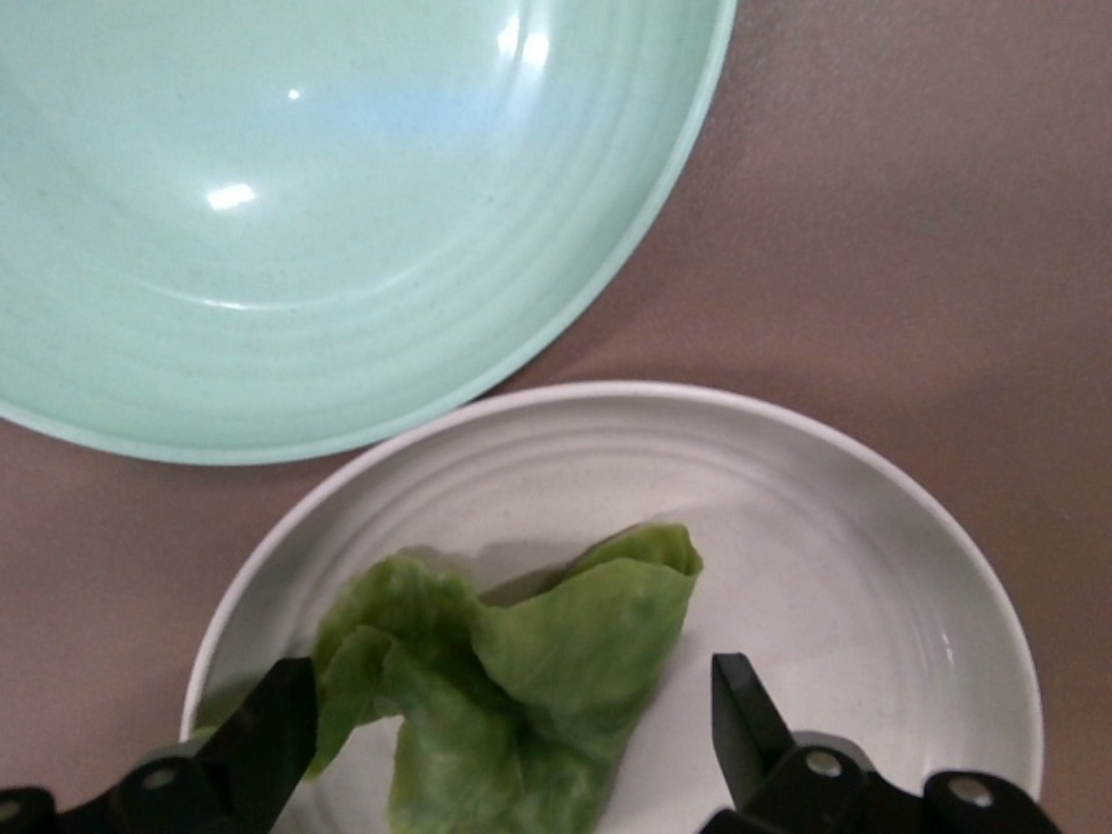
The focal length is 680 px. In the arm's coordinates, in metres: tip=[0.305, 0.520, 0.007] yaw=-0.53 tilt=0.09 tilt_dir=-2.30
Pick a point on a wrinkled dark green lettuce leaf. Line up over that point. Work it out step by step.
Wrinkled dark green lettuce leaf: pixel (523, 699)
Where the gripper would land: (515, 664)
Error right in the picture ≈ 0.004 m
Error up in the picture ≈ 0.003 m
Picture right, in the arm's axes = (cos(yaw), sin(yaw)) = (cos(-0.53), sin(-0.53)) = (0.863, -0.506)
Picture up, in the arm's axes = (-sin(yaw), cos(yaw)) = (0.506, 0.863)
Move = error right × picture right + error up × picture up = 0.004 × (0.863, -0.506) + 0.003 × (0.506, 0.863) = (0.005, 0.001) m
Target = tip + move = (0.305, 0.520) + (0.005, 0.001) = (0.310, 0.521) m
Length of the move = √(0.005² + 0.001²) = 0.005 m
Lined up before the move (within 0.02 m)? 0.005 < 0.02, so yes
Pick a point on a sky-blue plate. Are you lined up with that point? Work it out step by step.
Sky-blue plate: pixel (296, 225)
Where the gripper would land: (515, 664)
Error right in the picture ≈ -0.044 m
Error up in the picture ≈ 0.105 m
Picture right, in the arm's axes = (cos(yaw), sin(yaw)) = (cos(-0.53), sin(-0.53)) = (0.863, -0.506)
Picture up, in the arm's axes = (-sin(yaw), cos(yaw)) = (0.506, 0.863)
Move = error right × picture right + error up × picture up = -0.044 × (0.863, -0.506) + 0.105 × (0.506, 0.863) = (0.015, 0.113) m
Target = tip + move = (0.305, 0.520) + (0.015, 0.113) = (0.320, 0.633) m
Length of the move = √(0.015² + 0.113²) = 0.114 m
Lined up (within 0.02 m)? 0.114 ≥ 0.02, so no
